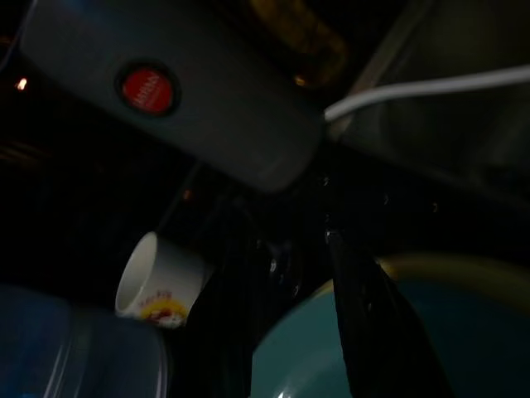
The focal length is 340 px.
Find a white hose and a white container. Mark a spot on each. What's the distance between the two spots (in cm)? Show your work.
White hose: at (383, 94), depth ≈ 29.1 cm
White container: at (164, 278), depth ≈ 30.1 cm
Offset across the image ≈ 25.2 cm
Depth offset = 30.1 - 29.1 = 1.0 cm
Straight-line distance = √(offset across the image² + depth offset²) = √(25.2² + 1.0²) = 25.2 cm
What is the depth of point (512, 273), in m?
0.116
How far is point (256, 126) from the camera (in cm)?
27.6
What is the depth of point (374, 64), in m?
0.315
